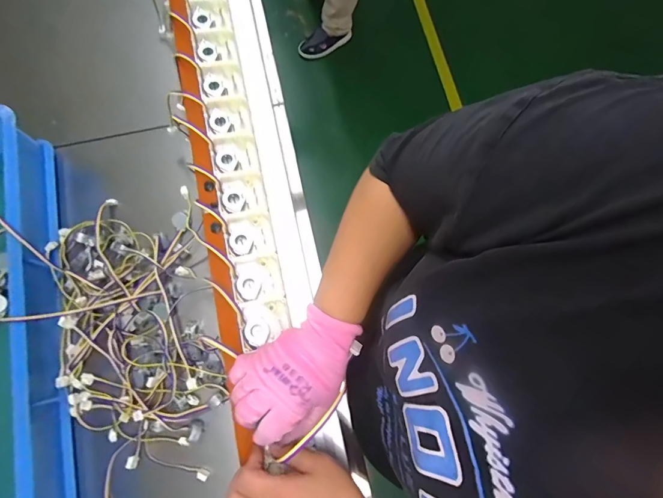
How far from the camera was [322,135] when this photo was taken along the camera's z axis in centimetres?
166.4

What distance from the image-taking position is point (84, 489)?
19.33 inches

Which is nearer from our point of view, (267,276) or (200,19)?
(267,276)

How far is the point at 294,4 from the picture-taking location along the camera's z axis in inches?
61.30

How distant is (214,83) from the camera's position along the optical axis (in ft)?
1.47

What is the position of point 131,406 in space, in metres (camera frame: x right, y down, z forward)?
(-0.257, 0.202, 0.471)

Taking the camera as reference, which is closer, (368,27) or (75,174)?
(75,174)

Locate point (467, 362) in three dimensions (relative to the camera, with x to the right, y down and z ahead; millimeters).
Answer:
(84, 70, 225)

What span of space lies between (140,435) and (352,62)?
5.106 ft

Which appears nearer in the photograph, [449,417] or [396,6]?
[449,417]

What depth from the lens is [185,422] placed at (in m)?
0.48

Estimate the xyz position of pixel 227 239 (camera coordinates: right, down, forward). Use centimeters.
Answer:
(-11.4, -1.1, 40.1)

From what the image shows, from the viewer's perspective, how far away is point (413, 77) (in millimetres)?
1622

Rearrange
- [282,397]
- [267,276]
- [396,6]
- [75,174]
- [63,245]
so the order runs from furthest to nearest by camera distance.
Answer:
[396,6] > [75,174] > [63,245] > [267,276] > [282,397]

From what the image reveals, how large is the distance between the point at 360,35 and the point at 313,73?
24.4cm

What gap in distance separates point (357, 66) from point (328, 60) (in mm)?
130

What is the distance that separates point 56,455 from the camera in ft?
1.52

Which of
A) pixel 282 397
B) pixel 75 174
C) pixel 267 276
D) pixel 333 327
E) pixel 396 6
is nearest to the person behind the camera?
pixel 282 397

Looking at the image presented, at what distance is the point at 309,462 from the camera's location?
32.9cm

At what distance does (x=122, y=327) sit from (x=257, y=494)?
0.976ft

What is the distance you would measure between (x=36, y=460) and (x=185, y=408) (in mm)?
165

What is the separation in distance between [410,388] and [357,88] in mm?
1589

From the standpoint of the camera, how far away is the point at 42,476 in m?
0.43
